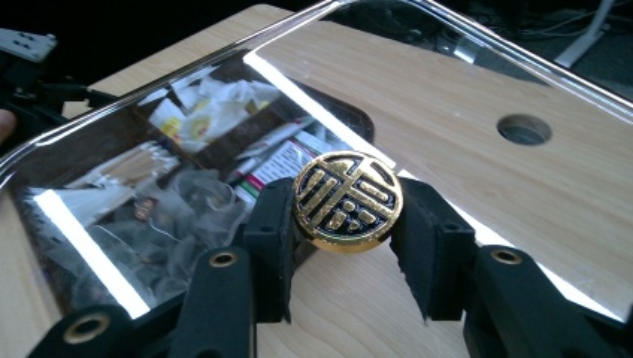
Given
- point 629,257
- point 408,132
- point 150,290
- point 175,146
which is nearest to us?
point 150,290

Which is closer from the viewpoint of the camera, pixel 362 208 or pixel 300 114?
pixel 362 208

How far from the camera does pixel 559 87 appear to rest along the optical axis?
1.201ft

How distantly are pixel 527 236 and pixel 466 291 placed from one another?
225 mm

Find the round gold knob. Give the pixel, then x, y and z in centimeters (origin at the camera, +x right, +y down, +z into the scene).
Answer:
(347, 202), at (0.9, 0.7, 9.3)

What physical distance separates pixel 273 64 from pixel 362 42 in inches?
5.43

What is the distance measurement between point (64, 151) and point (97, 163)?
31mm

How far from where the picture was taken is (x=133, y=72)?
0.53m

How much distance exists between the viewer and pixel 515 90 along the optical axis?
1.220 ft

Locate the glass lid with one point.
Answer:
[185, 170]

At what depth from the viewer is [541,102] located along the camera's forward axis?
354mm

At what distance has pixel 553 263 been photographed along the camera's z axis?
23.7cm

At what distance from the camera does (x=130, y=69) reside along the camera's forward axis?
53.6cm

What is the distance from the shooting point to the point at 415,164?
31.8cm

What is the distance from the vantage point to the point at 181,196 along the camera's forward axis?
250mm

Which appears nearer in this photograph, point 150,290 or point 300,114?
point 150,290

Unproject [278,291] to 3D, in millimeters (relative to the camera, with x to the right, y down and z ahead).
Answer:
(-8, 26, 73)

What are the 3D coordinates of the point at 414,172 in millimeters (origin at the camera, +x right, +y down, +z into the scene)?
(94, -6, 311)

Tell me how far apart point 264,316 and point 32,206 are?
0.30 meters
